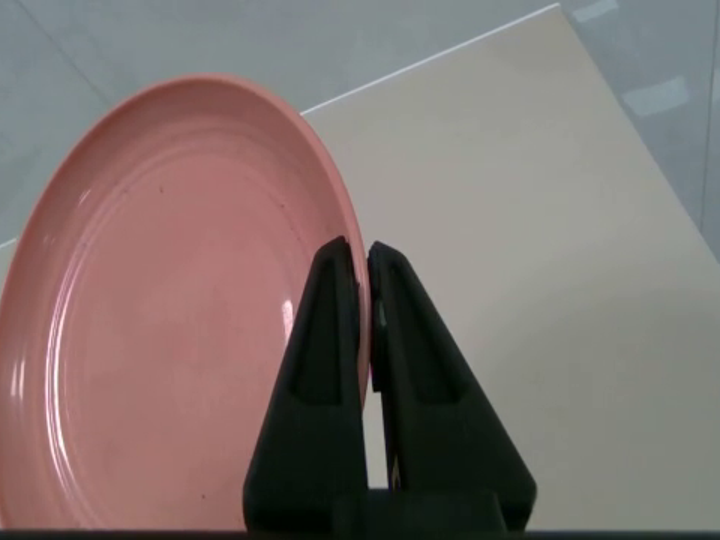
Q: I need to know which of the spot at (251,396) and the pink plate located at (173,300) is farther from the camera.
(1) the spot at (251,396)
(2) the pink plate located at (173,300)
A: 2
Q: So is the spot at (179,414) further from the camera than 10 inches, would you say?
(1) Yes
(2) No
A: 2
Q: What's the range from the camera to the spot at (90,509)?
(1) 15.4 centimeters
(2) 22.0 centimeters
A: 1
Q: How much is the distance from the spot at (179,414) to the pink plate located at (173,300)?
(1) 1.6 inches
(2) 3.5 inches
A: 1
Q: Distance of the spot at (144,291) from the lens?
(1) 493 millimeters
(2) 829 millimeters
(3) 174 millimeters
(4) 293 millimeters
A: 3
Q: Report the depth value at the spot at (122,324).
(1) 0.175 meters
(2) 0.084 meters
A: 1
